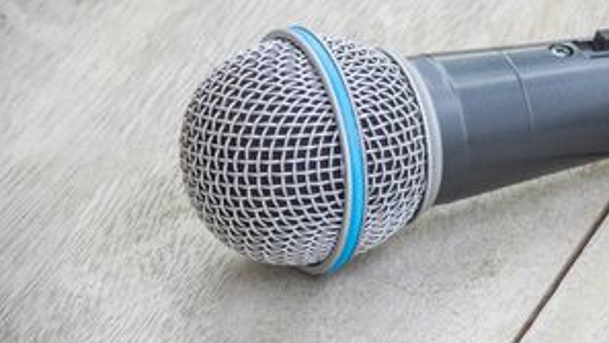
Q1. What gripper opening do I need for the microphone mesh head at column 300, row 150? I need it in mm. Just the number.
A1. 50

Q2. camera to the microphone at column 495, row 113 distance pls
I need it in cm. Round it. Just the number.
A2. 41

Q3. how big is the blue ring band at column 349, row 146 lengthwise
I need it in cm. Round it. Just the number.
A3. 5

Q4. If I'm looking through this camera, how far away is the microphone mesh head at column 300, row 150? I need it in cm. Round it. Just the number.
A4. 39

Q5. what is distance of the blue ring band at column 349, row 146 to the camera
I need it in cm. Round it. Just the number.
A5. 39

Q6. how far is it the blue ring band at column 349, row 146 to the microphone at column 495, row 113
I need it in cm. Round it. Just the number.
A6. 4

